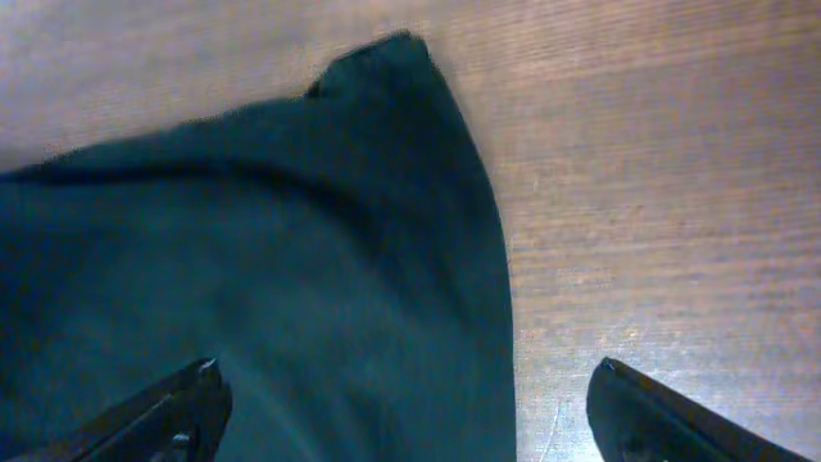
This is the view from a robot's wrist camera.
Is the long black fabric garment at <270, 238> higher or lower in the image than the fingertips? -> higher
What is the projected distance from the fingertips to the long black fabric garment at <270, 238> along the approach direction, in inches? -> 4.1 inches
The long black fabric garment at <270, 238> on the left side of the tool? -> yes
